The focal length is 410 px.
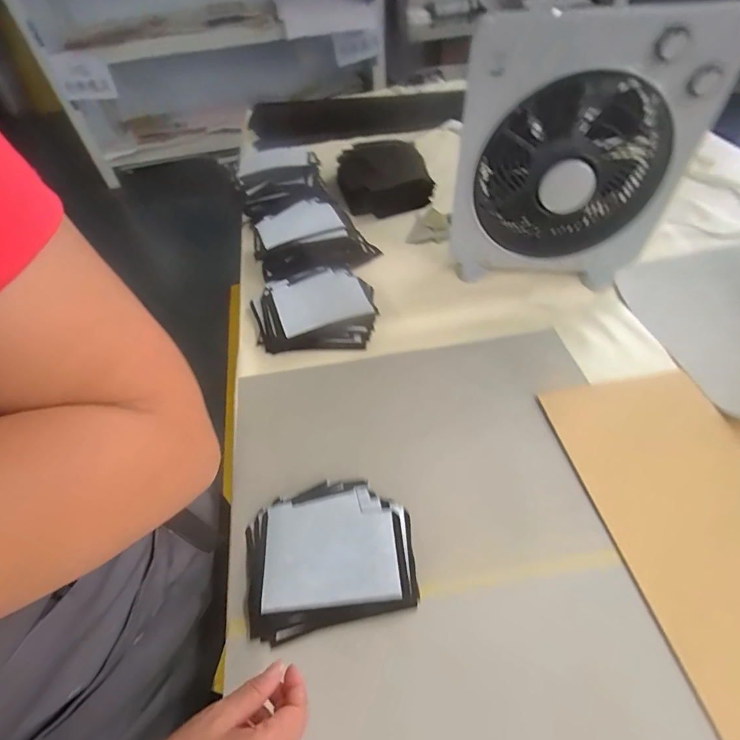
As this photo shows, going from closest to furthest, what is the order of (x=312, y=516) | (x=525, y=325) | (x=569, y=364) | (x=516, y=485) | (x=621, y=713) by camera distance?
(x=621, y=713) → (x=312, y=516) → (x=516, y=485) → (x=569, y=364) → (x=525, y=325)

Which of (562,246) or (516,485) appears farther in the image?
(562,246)

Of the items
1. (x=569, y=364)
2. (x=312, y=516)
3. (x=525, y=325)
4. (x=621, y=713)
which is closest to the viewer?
(x=621, y=713)

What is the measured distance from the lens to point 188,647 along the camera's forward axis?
1.496 feet

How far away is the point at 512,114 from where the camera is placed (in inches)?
23.36

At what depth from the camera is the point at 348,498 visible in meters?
0.507

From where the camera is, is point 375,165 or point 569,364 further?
point 375,165

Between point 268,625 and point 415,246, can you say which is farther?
point 415,246

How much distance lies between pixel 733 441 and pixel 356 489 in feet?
1.710

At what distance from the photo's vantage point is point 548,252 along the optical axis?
72.5 centimetres

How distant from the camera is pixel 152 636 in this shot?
0.421m

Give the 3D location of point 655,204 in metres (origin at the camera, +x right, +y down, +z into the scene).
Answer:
(0.418, -0.240, 0.615)

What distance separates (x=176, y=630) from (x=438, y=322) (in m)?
0.595

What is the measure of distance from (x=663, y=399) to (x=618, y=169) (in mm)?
356

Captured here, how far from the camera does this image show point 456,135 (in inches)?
46.11

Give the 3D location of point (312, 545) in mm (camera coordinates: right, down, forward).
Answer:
(-69, 211, 472)

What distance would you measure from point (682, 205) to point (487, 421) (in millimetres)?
605

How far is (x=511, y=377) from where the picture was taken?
62.8 centimetres

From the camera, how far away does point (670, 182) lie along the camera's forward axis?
587 mm

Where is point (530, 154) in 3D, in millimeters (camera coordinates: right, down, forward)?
(238, -317, 625)

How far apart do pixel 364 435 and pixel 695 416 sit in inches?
18.53

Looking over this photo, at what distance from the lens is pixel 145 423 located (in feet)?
0.590

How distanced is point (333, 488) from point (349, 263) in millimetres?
486
